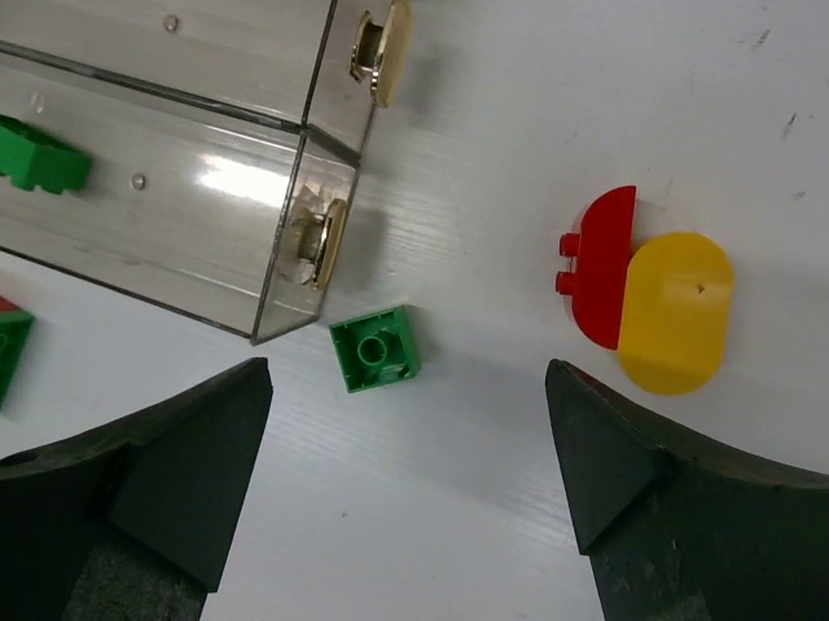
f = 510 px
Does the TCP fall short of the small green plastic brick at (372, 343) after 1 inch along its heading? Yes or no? yes
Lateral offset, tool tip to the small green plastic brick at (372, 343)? left 19 millimetres
